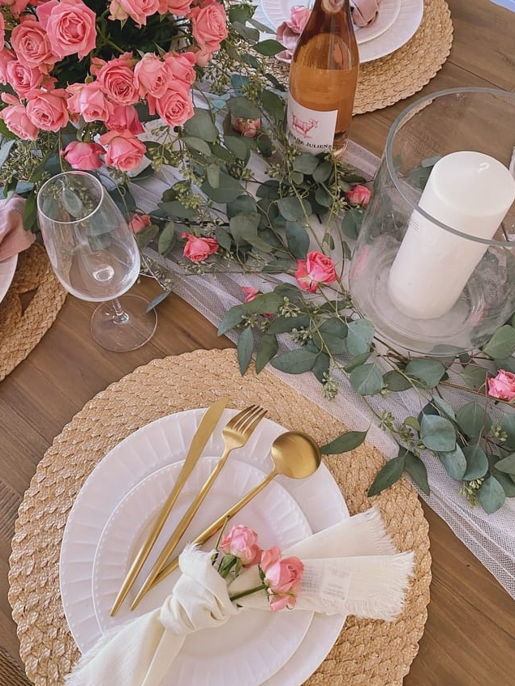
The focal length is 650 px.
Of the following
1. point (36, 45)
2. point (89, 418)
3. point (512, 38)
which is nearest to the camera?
point (36, 45)

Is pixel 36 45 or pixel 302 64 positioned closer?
pixel 36 45

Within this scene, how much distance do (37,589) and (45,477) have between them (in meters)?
0.11

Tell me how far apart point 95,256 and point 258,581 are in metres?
0.35

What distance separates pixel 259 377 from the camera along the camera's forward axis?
0.72 metres

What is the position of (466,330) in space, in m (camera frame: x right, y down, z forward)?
(0.23, -0.01, 0.70)

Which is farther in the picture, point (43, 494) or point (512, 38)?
point (512, 38)

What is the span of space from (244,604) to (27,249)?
1.68 ft

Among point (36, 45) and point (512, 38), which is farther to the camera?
point (512, 38)

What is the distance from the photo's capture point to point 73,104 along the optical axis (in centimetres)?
59

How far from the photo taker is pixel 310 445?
2.13 ft

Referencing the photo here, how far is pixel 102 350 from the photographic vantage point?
2.47 feet

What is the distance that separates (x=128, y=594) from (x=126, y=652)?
0.20 ft

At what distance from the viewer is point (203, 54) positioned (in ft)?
2.13

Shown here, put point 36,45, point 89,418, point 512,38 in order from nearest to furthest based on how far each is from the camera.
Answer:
point 36,45 < point 89,418 < point 512,38

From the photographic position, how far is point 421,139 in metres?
0.73

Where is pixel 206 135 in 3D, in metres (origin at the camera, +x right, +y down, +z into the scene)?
(-0.06, -0.22, 0.70)

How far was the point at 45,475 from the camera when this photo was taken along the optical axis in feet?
2.18

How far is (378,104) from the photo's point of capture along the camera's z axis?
93 centimetres

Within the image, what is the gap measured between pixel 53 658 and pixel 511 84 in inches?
37.4

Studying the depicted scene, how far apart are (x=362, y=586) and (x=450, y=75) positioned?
2.49 feet

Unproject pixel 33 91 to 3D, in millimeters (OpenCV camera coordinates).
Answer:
(-205, -231, 589)

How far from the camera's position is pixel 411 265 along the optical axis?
0.67 meters
